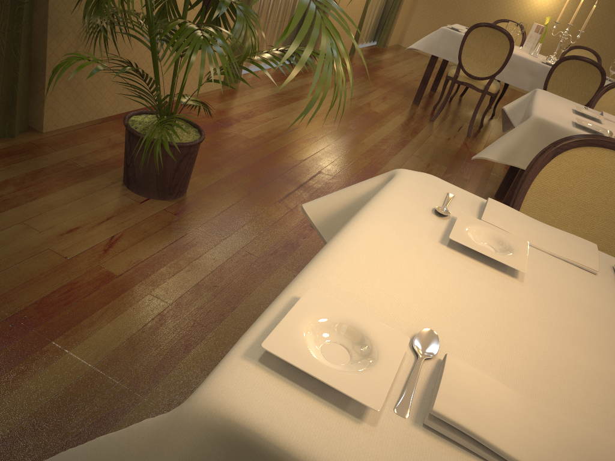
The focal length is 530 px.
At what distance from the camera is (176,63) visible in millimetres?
2219

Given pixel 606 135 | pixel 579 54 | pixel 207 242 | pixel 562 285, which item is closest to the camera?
pixel 562 285

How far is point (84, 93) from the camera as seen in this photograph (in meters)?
2.73

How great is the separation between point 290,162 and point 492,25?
2453mm

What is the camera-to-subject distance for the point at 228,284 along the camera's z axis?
6.58 ft

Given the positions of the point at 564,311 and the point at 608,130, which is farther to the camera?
the point at 608,130

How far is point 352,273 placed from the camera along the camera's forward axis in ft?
2.90

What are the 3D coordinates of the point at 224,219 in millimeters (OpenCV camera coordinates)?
(-374, -47, 2393)

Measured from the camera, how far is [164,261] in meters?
2.01

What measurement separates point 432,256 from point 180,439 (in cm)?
61

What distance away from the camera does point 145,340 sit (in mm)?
1650

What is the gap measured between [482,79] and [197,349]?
3.94m

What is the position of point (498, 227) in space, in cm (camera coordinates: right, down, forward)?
(44, -1, 121)

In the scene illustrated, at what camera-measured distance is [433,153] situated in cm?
413

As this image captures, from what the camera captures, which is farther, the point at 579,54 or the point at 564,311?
the point at 579,54

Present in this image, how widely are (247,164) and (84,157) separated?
853mm

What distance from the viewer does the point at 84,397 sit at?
1.42 metres

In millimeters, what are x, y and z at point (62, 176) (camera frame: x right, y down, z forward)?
(-1060, -233, 2306)

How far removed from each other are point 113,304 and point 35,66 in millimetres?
1376

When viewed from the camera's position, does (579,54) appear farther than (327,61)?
Yes

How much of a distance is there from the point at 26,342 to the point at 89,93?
1650 millimetres

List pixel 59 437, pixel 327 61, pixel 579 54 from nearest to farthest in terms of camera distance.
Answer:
pixel 59 437 → pixel 327 61 → pixel 579 54

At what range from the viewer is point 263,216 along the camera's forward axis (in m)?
2.53
